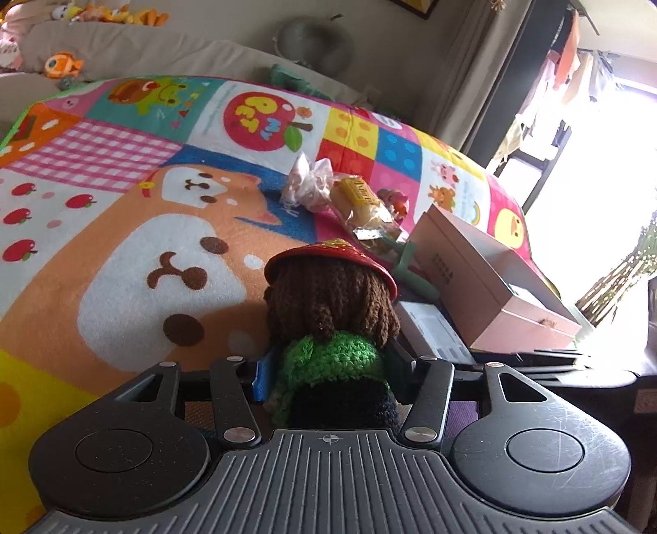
Input: What distance separates the knitted doll seen at (328, 296) from the camera in millimetres? Roughly is fine. Answer in JSON.
Output: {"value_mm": 129}
Input: What distance separates pixel (480, 275) from the camera in millimetres? Roughly is fine. Answer in JSON.
Output: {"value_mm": 283}
Input: What distance separates pixel (96, 118) from the camera in millimetres? Roughly is fine. Answer in JSON.
Output: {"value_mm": 331}
Input: What distance separates pixel (361, 236) from the camera in millimetres? Roughly is fine. Answer in JSON.
Output: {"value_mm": 337}
